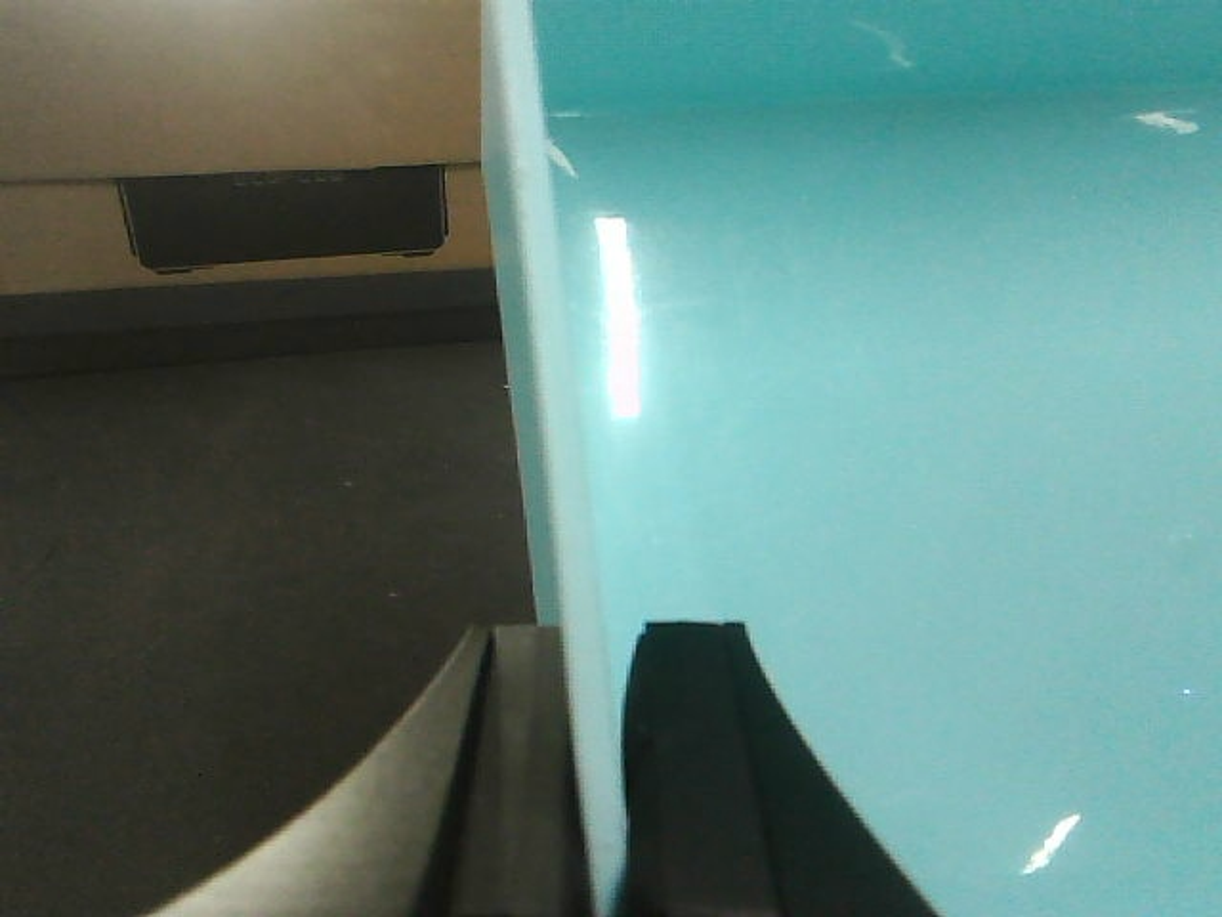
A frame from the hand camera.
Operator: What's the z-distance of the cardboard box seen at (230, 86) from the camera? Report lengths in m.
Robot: 0.695 m or so.
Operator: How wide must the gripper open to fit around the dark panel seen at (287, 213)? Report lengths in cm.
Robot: I'd put it at 6.9 cm.
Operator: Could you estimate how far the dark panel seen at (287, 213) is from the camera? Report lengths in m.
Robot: It's roughly 0.753 m from the lens.
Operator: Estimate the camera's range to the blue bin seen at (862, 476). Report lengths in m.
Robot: I'd estimate 0.205 m.
